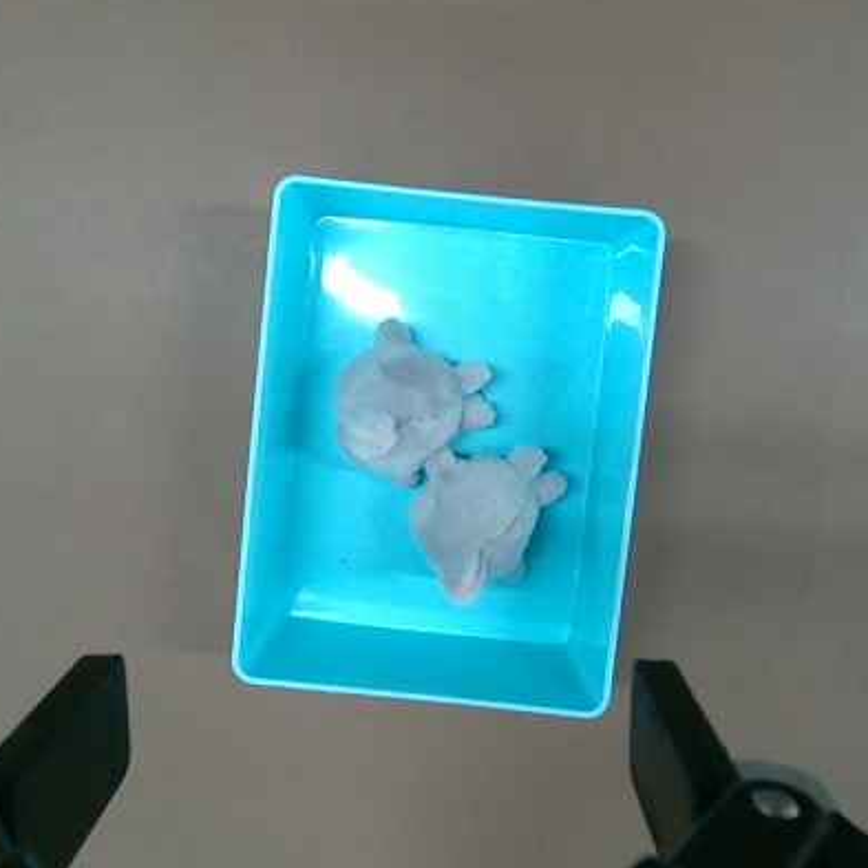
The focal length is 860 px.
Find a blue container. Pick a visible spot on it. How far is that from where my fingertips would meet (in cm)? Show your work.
Where the fingertips would meet: at (379, 708), depth ≈ 16.4 cm
Blue container: at (575, 319), depth ≈ 63.0 cm
Forward = object depth − fingertip depth = 63.0 − 16.4 = 46.6 cm
Right of the fingertips ≈ 11.5 cm
Down from the fingertips ≈ -11.1 cm
Straight-line distance = √(forward² + right² + down²) = √(46.6² + 11.5² + (-11.1)²) = 49.3 cm
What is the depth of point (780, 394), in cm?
63.1
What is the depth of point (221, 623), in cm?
64.3
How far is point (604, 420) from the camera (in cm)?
61.0
